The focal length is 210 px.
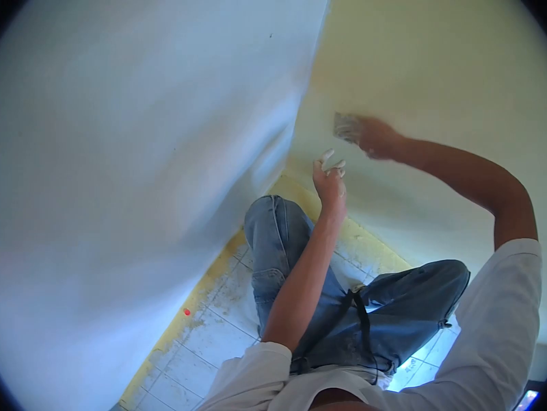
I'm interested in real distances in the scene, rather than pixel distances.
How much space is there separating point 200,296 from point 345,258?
754 millimetres

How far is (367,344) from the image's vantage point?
389 mm

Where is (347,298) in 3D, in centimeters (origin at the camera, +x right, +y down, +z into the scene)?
(18.0, 22.5, 44.7)

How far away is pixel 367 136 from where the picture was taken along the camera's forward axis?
41.5 centimetres

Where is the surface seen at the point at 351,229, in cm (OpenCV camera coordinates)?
(40.3, 12.5, 103.4)

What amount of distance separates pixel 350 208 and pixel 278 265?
70.9cm

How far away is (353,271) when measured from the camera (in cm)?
100.1

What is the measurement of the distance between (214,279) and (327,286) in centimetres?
68.6

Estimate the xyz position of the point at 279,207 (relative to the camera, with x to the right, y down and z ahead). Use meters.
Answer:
(0.013, 0.004, 0.434)

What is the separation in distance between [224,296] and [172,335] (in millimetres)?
395

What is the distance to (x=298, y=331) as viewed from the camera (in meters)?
0.342

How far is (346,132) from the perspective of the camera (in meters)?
0.496

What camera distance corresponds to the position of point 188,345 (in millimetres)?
858

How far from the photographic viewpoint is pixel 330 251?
0.383m

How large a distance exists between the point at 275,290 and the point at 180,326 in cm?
82.5

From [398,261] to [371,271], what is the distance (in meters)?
0.199

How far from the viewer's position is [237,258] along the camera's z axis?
3.205 feet

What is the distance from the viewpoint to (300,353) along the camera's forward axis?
1.221 ft
